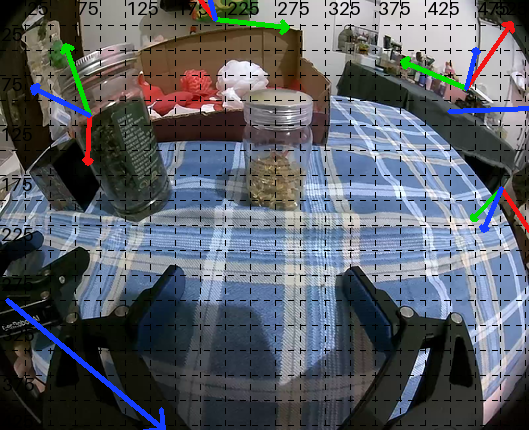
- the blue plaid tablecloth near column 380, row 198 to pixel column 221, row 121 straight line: 6.4 inches
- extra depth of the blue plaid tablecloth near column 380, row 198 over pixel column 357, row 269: 2.0 inches
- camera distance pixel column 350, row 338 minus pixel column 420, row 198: -2.6 inches
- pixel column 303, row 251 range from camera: 4.8 inches
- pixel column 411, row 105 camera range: 19.3 inches
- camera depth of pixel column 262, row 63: 13.4 inches
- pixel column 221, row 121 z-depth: 7.3 inches
